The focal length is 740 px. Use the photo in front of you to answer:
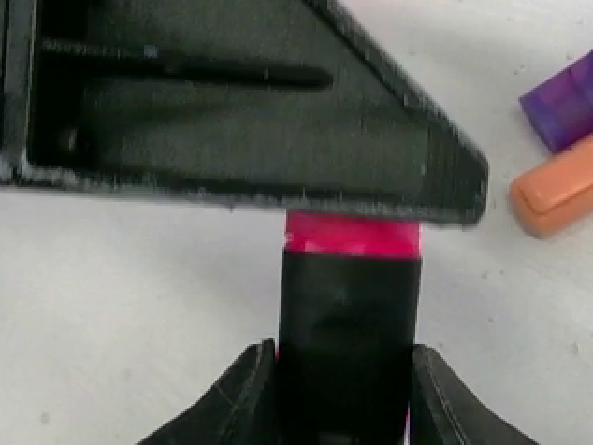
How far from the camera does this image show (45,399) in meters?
0.340

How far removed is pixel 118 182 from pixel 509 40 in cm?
21.5

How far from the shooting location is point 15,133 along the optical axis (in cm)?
11.9

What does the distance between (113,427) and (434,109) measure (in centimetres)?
24.8

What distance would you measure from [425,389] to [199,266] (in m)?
0.216

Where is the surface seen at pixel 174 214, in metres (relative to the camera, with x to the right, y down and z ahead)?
(-0.054, -0.004, 0.338)

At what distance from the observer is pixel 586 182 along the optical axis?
0.250m

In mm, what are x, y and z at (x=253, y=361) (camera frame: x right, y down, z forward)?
(-8, 25, 133)

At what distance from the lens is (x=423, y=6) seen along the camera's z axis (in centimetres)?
31.3

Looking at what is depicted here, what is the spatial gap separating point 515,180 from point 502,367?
6.9 cm

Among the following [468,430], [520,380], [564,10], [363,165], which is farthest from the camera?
[564,10]

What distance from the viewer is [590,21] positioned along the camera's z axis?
0.925ft

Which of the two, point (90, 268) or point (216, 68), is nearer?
point (216, 68)

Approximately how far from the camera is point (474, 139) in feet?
0.949

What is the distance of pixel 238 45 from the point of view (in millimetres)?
127

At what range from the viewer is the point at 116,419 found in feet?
1.058

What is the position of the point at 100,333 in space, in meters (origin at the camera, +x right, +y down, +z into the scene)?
(-0.088, 0.050, 0.337)

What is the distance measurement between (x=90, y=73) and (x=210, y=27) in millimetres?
22

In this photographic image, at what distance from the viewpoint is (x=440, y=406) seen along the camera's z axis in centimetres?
10.8

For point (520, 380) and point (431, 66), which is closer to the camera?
point (520, 380)

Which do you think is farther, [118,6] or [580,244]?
[580,244]

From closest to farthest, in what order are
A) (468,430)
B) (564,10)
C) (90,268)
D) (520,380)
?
(468,430)
(520,380)
(564,10)
(90,268)

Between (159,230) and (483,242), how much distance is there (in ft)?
0.480
